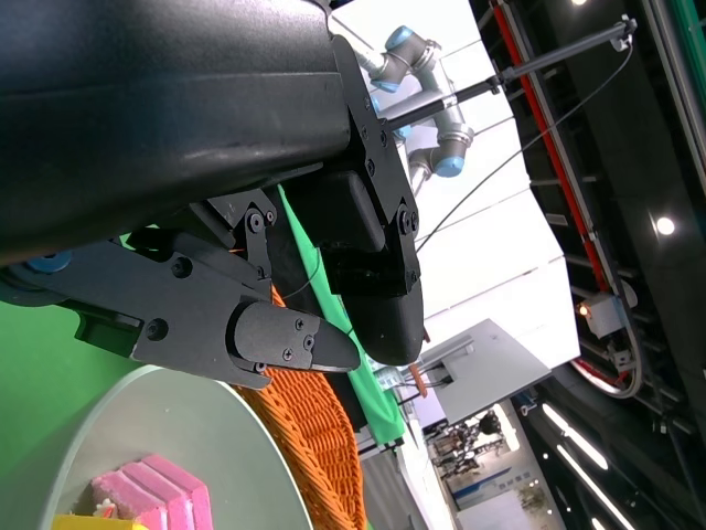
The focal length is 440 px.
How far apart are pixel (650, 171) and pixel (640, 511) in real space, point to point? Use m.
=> 4.30 metres
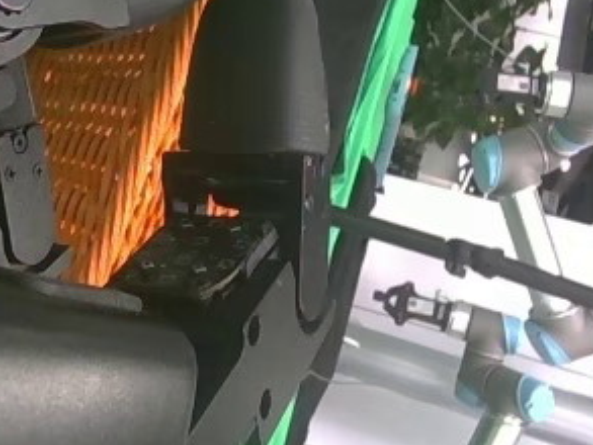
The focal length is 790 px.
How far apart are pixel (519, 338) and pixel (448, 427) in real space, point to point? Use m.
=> 0.32 metres
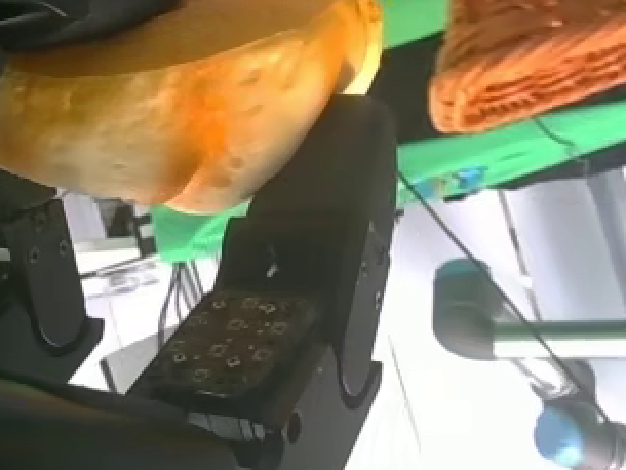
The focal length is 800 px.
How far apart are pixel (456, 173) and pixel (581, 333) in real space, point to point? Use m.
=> 0.60 metres
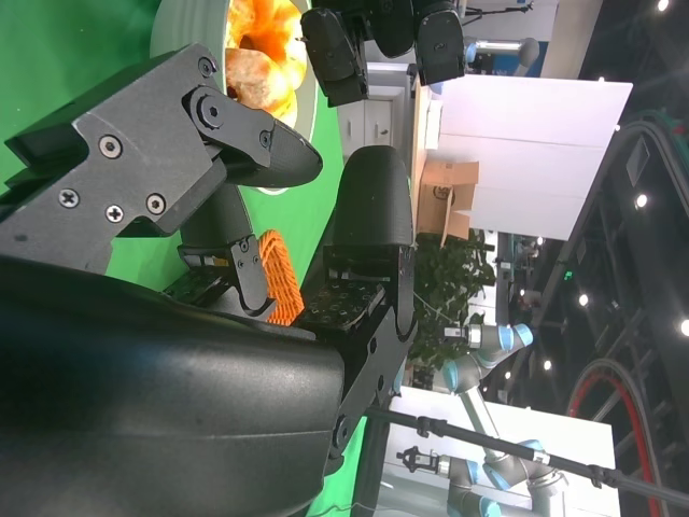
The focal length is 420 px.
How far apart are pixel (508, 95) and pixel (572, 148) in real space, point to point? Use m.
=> 0.46 metres
